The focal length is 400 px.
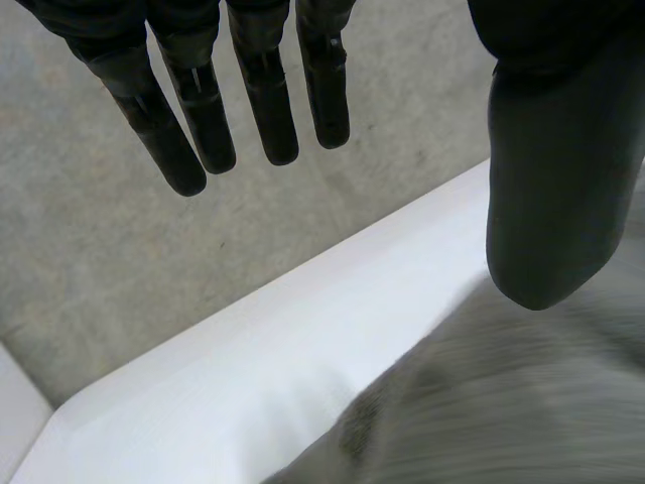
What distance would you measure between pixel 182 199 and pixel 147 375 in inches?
11.05

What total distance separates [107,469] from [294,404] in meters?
0.222

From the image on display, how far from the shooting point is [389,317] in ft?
1.514

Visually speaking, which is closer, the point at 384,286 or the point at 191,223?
the point at 384,286

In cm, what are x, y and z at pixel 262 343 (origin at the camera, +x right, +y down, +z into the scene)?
(-8.2, 13.1, 53.0)

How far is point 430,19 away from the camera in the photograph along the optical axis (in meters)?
0.755

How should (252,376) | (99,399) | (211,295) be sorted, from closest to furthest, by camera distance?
(252,376)
(99,399)
(211,295)

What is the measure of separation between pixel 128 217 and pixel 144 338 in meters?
0.204

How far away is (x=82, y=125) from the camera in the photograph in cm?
59.7

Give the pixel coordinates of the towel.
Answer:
(504, 404)

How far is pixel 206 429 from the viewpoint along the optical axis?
0.418 metres

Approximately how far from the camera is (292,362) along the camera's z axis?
46.1 centimetres

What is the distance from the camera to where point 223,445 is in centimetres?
38.4

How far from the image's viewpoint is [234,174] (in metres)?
0.677

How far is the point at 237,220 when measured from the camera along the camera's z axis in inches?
27.10

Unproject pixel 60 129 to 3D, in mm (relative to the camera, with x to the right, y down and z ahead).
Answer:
(-395, -174, 589)

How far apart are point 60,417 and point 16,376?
0.313ft

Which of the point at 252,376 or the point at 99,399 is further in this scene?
the point at 99,399
